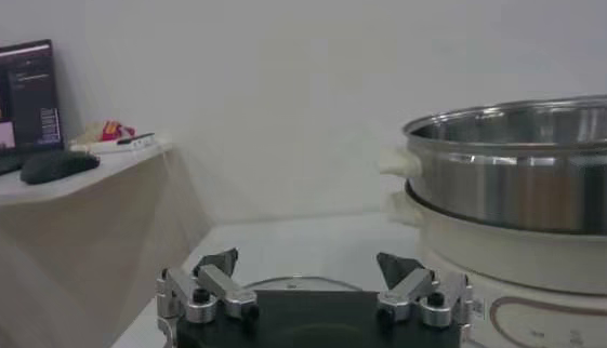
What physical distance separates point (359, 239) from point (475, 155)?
1.123ft

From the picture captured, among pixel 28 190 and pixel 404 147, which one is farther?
pixel 28 190

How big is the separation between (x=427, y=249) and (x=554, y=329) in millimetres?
127

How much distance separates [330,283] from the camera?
1.680 feet

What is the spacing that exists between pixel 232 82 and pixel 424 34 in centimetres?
38.2

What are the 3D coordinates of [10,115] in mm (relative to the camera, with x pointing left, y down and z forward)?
(663, -133, 781)

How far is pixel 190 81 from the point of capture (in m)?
0.741

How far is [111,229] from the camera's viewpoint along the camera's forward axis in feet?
2.790

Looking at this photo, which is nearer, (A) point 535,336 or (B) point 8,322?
(A) point 535,336

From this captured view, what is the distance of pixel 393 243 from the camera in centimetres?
58.4

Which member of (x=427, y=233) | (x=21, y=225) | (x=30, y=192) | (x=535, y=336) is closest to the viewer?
(x=535, y=336)

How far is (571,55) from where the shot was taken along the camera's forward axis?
0.636 meters

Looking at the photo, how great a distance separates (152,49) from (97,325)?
28.22 inches

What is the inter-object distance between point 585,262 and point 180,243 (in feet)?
2.459

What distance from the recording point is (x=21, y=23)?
76.4 centimetres

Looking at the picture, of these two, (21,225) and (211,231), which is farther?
(21,225)

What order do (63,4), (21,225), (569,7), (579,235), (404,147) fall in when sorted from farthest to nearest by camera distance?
(21,225) > (63,4) > (569,7) > (404,147) > (579,235)

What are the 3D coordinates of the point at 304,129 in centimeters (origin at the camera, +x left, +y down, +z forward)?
(-0.2, -9.2, 73.1)

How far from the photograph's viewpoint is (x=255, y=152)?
756 millimetres

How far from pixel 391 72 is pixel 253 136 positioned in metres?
0.302

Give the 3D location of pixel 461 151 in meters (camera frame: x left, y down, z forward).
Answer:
(-0.138, -0.019, 0.314)

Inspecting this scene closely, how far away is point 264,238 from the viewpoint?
27.31 inches

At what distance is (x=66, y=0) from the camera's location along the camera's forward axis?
739 millimetres
